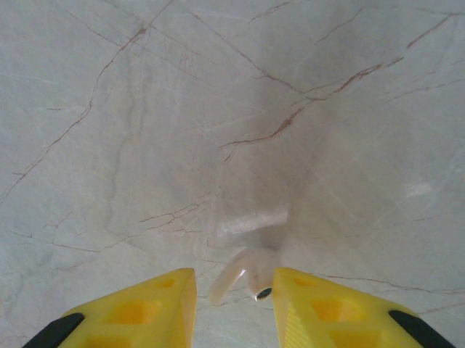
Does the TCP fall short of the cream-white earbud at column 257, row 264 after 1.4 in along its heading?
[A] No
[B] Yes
[A]
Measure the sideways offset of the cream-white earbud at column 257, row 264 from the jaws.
right: 0.4 in
